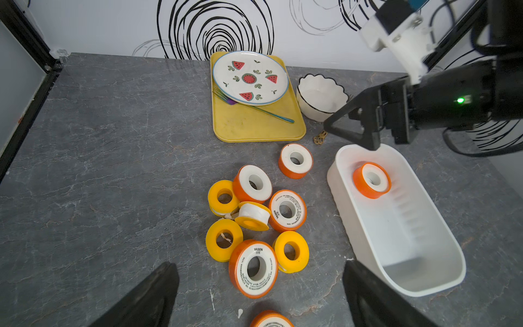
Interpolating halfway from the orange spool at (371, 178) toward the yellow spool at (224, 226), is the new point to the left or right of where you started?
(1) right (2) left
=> 2
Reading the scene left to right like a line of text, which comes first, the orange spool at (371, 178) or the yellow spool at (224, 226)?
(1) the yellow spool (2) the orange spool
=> 1
